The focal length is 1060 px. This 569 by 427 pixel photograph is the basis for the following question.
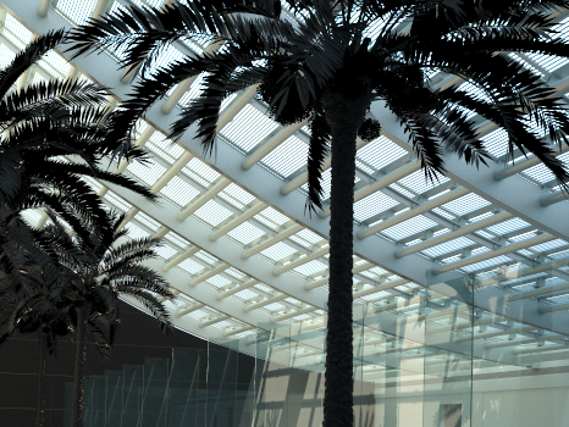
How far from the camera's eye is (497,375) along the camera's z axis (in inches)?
375

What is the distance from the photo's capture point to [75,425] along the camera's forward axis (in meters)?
27.7

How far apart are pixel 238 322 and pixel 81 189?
75.8ft

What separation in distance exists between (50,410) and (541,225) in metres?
25.5

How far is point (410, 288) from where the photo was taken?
26.8 m

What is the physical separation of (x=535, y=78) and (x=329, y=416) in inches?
161

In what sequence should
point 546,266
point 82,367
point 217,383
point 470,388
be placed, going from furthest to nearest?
point 82,367 > point 217,383 > point 470,388 > point 546,266

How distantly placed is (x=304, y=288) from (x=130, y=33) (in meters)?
19.3

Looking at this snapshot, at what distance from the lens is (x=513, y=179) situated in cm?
1759

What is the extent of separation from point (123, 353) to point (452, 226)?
21887mm

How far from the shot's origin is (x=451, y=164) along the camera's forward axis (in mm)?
17274

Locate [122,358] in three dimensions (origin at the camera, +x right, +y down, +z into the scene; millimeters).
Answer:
(-5940, 5360, 39829)

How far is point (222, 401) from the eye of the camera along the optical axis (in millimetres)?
17880

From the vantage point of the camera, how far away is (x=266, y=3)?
409 inches

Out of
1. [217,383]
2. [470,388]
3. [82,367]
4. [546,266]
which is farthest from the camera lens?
[82,367]

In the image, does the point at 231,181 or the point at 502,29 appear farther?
the point at 231,181

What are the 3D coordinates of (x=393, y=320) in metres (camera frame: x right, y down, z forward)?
(1.23, 1.20, 11.95)

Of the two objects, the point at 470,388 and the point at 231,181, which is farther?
the point at 231,181

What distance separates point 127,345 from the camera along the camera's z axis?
40.0m

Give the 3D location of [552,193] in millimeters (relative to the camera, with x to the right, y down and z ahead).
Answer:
(4394, -350, 17340)

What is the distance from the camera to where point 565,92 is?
14.1m

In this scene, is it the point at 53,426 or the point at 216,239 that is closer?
the point at 216,239

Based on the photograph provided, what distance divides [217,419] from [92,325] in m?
20.0
